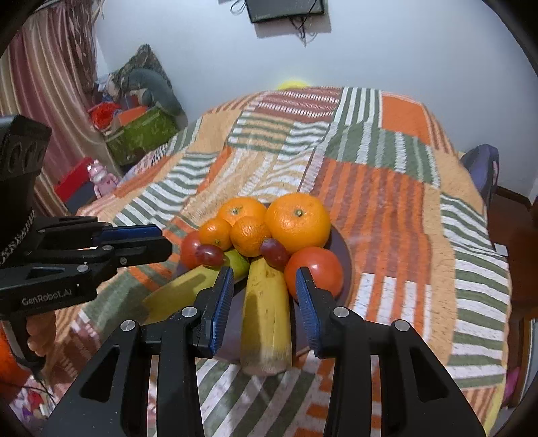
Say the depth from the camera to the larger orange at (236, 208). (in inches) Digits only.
8.8
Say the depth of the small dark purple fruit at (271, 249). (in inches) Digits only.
6.6
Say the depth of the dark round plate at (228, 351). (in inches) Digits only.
5.9
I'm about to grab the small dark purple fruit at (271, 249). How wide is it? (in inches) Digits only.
0.8
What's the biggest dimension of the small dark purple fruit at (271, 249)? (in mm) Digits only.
28
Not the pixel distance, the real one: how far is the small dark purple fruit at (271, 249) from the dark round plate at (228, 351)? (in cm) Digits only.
9.5
